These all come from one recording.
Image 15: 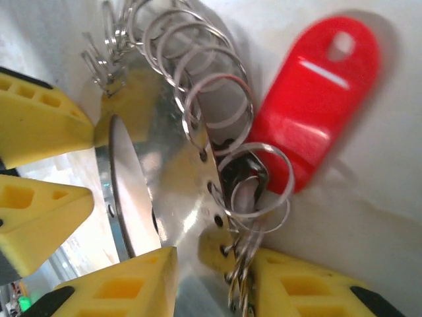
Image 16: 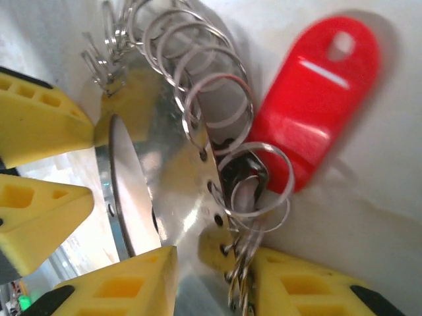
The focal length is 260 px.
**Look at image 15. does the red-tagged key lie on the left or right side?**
Right.

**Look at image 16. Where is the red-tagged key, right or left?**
Right.

